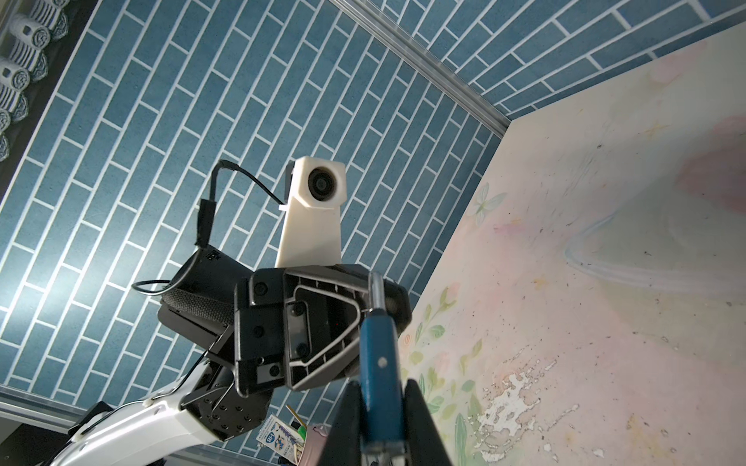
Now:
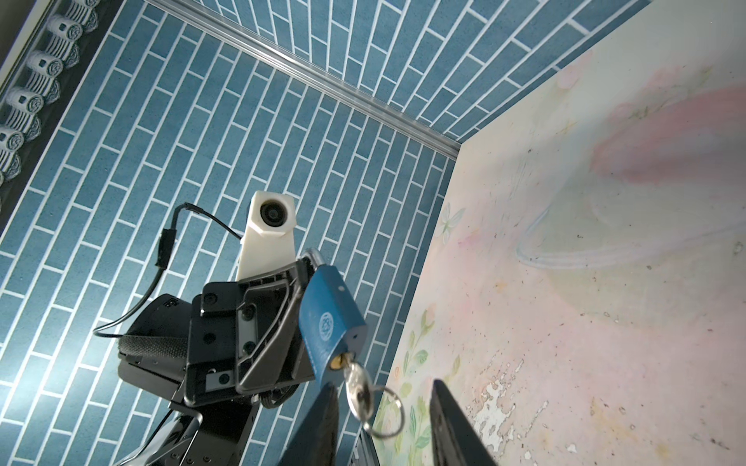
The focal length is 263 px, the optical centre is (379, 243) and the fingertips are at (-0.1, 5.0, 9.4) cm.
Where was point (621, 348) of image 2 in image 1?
[676, 375]
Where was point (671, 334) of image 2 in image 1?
[741, 375]
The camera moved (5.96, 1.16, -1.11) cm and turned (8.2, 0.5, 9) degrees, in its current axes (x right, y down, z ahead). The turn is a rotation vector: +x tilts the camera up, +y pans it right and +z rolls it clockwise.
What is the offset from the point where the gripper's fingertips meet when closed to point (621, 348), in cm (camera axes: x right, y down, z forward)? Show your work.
In image 1: (676, 375)
Lens distortion: small
Corrected for the turn = (676, 375) rotated by (-8.2, -0.5, -9) degrees = (713, 371)
Parallax in x = 713 - 621 = 92 px
Pixels from centre = 713 - 379 = 334 px
Depth = (focal length · move right - pixels from centre · move ahead) / parallax = (263 · 5.96 - 334 · (-1.11)) / 92 = (1567.48 - (-370.74)) / 92 = 1938.22 / 92 = 21.1 cm
Right of the camera ≈ 19.4 cm
Down from the camera ≈ 7.8 cm
Offset = (right, down, depth) - fingertips = (19.4, 7.8, 21.1) - (-0.1, 5.0, 9.4) = (19.5, 2.8, 11.7) cm
Between the fingers? no
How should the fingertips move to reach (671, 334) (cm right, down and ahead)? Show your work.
In image 1: (741, 375)
Lens distortion: small
Corrected for the turn = (741, 375) rotated by (-8.2, -0.5, -9) degrees = (779, 360)
Parallax in x = 779 - 671 = 108 px
Pixels from centre = 779 - 379 = 400 px
Depth = (focal length · move right - pixels from centre · move ahead) / parallax = (263 · 5.96 - 400 · (-1.11)) / 108 = (1567.48 - (-444)) / 108 = 2011.48 / 108 = 18.6 cm
Right of the camera ≈ 20.8 cm
Down from the camera ≈ 6.0 cm
Offset = (right, down, depth) - fingertips = (20.8, 6.0, 18.6) - (-0.1, 5.0, 9.4) = (20.9, 1.0, 9.2) cm
Between the fingers? no
